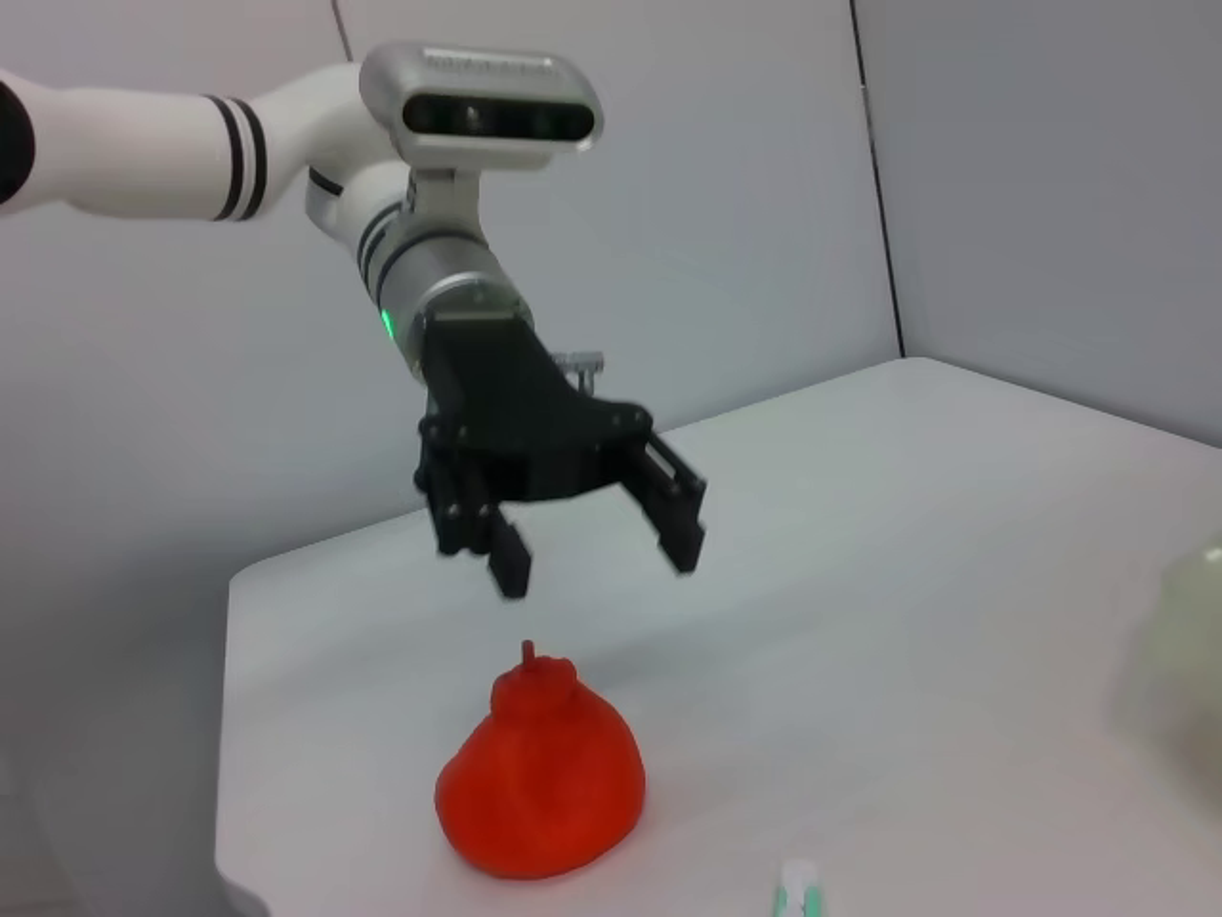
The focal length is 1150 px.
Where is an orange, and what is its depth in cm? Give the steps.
Location: (539, 784)
Endpoints: (493, 875), (599, 696)
Span in the image = sqrt((599 - 493)**2 + (875 - 696)**2) = 208 px
Actual span ~ 7.9 cm
Distance = focal length * actual span / span in the image = 1150 * 7.9 / 208 = 43.7 cm
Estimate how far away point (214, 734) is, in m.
0.908
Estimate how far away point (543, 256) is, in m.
0.892
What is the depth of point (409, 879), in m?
0.477
